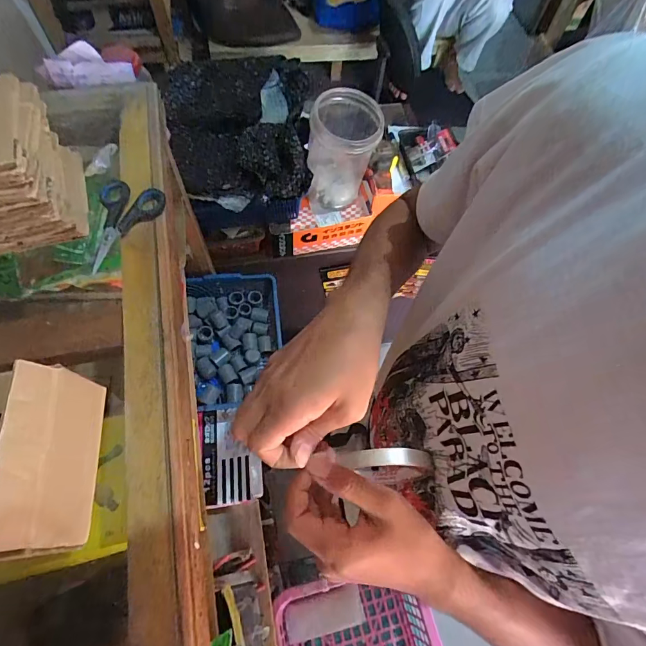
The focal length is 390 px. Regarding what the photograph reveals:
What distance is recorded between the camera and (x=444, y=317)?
12.60 inches

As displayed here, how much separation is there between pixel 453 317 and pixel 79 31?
159.1 centimetres

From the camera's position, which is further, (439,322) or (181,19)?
(181,19)

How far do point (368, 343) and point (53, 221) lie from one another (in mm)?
320

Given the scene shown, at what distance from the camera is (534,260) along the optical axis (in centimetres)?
23.9

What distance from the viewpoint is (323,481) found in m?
0.290

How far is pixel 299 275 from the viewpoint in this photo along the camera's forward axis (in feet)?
3.446

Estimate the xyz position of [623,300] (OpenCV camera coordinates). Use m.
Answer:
(0.150, -0.011, 0.196)

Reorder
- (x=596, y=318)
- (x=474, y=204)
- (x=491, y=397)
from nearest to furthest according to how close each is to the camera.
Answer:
(x=596, y=318) → (x=491, y=397) → (x=474, y=204)

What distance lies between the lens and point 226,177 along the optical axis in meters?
0.756

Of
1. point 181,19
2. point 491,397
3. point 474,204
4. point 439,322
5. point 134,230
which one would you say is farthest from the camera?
point 181,19

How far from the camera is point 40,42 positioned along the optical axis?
115.9 cm

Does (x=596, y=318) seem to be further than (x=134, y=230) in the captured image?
No

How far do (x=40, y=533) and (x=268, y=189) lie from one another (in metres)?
0.615

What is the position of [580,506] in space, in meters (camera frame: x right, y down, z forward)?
(0.141, 0.101, 0.215)

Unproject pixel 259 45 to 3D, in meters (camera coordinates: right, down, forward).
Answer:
(-0.292, -1.265, 1.791)

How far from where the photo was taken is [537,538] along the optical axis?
245mm

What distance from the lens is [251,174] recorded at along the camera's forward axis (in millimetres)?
742

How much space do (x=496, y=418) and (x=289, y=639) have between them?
83.6 centimetres

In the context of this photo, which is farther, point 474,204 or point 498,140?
point 474,204

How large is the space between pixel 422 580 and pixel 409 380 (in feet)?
0.544

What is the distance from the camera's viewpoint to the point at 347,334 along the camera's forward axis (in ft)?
0.959

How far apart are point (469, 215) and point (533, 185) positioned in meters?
0.059
